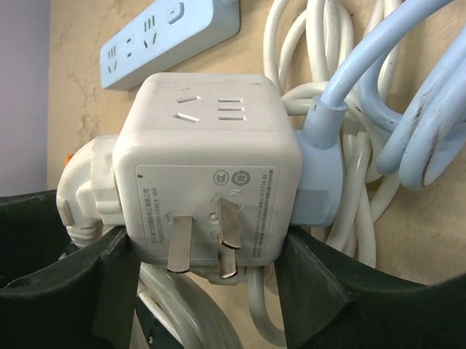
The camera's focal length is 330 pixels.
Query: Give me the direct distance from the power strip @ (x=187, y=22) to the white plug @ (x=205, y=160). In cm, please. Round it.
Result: I get 16cm.
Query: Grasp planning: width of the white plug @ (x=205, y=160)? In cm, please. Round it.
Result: Close to 7cm.
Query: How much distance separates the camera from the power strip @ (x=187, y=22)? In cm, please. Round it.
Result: I'd say 22cm.
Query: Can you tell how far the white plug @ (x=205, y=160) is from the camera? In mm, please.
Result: Around 92mm.
